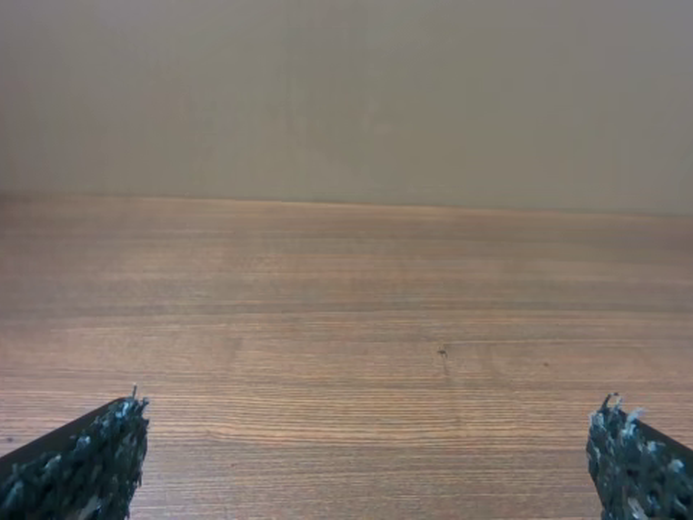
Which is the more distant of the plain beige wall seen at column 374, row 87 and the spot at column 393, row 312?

the plain beige wall seen at column 374, row 87

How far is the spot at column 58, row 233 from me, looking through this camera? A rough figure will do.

~53 centimeters

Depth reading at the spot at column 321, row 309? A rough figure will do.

~42 centimeters

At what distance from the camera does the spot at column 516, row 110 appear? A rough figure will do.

~57 centimeters

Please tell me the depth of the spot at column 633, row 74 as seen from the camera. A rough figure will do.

~54 centimeters

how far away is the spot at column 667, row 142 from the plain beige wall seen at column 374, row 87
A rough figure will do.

~39 centimeters

